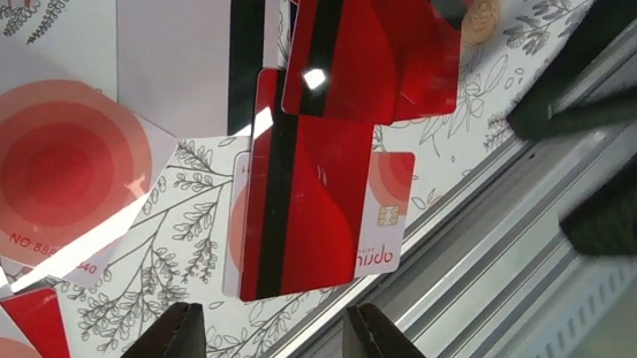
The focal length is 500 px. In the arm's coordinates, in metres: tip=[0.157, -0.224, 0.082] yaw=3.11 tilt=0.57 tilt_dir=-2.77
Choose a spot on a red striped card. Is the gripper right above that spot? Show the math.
Red striped card: at (310, 208)
Going straight down, the gripper lands at: (155, 212)
Offset right in the picture ≈ 0.059 m
Offset up in the picture ≈ -0.010 m
Picture right, in the arm's axes = (cos(yaw), sin(yaw)) = (cos(3.11), sin(3.11)) = (-1.000, 0.032)
Picture up, in the arm's axes = (-sin(yaw), cos(yaw)) = (-0.032, -1.000)
Move = offset right * picture right + offset up * picture up = 0.059 * (-1.000, 0.032) + (-0.010) * (-0.032, -1.000) = (-0.059, 0.012) m
New position = tip + move = (0.157, -0.224) + (-0.059, 0.012) = (0.098, -0.212) m
Distance to move = sqrt((-0.059)^2 + 0.012^2) = 0.060 m
Lined up (within 0.02 m)? 0.060 >= 0.02, so no
